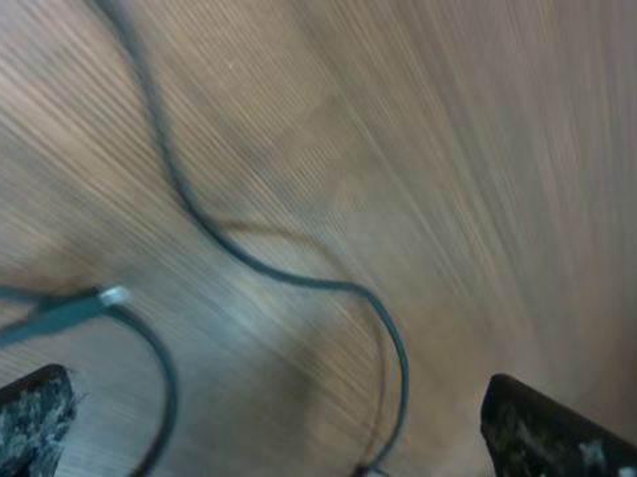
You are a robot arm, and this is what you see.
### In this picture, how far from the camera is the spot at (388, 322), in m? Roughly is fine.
I'd estimate 0.27 meters.

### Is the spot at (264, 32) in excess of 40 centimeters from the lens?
No.

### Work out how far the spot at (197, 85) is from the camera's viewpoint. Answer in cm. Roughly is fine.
Maybe 15 centimeters.

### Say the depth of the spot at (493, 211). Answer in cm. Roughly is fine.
It's about 29 centimeters away.

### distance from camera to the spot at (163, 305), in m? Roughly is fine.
It's roughly 0.17 meters from the lens.

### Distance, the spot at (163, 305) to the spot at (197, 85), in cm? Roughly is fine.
About 9 centimeters, straight-line.

